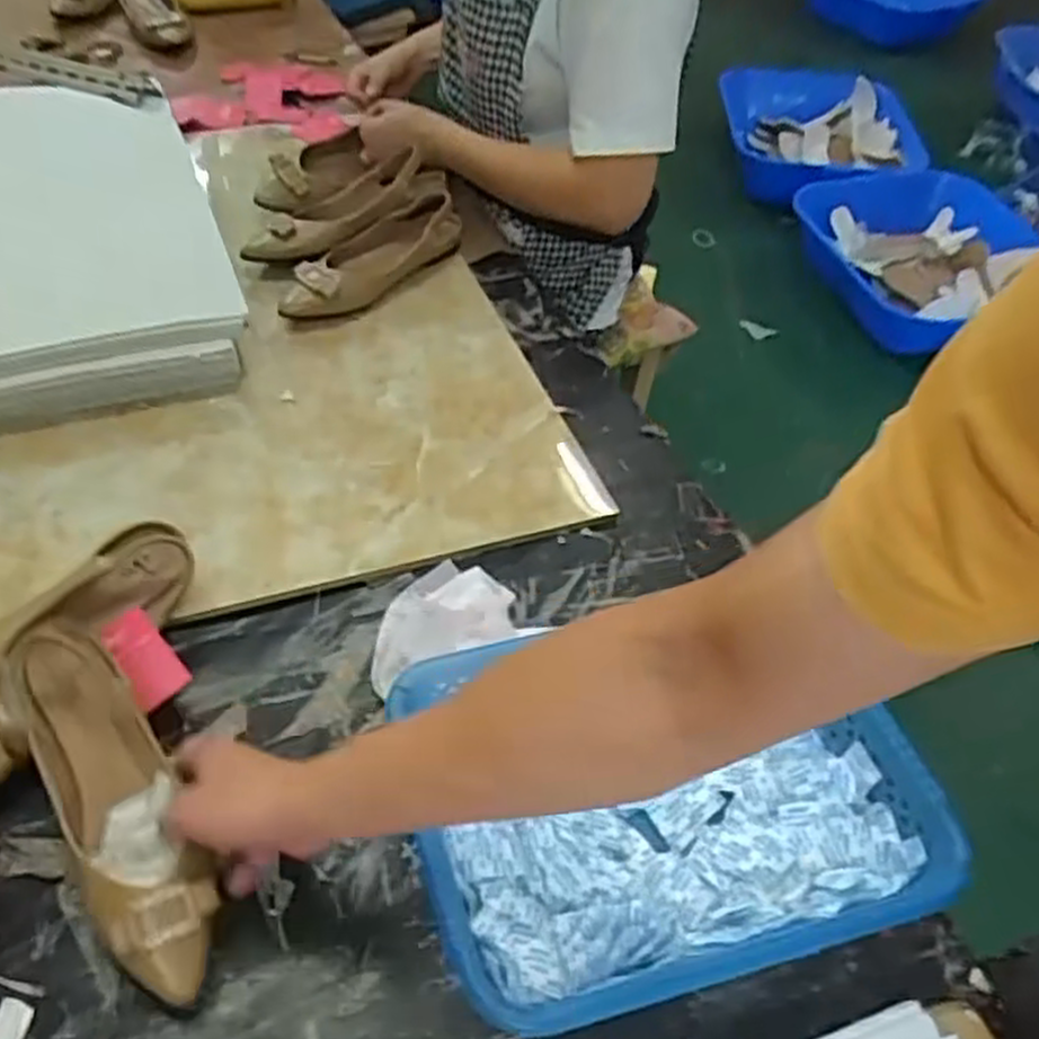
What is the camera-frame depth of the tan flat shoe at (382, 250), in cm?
100.1
